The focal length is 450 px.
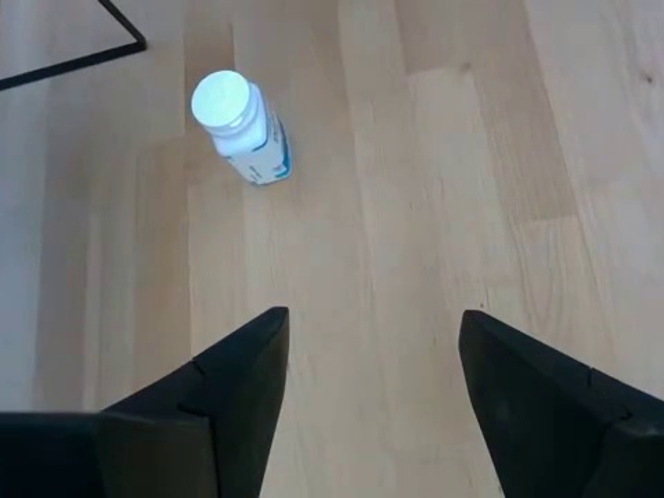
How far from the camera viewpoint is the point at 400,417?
0.290 meters

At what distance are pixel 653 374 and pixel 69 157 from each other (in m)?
0.478

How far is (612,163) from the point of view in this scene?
29.5 cm

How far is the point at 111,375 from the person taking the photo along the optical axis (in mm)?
345

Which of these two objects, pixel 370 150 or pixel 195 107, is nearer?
pixel 195 107

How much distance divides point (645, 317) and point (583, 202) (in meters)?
0.081

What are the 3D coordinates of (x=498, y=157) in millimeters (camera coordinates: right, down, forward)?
(117, -65, 313)

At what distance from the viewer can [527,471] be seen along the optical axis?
0.075m

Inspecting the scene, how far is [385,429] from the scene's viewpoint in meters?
0.290

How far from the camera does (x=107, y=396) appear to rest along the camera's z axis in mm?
342

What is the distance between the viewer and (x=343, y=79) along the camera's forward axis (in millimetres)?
356

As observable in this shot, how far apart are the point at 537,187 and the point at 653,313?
10.5 centimetres

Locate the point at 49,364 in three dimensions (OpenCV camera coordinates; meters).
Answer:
(-0.229, 0.094, 0.360)

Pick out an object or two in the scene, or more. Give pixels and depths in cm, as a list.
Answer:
- white bottle (241,127): 27.7 cm

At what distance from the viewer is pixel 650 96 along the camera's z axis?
29.8cm

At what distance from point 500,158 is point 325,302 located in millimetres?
159

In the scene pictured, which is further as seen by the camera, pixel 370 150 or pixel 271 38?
pixel 271 38

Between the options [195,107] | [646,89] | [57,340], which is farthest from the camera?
[57,340]
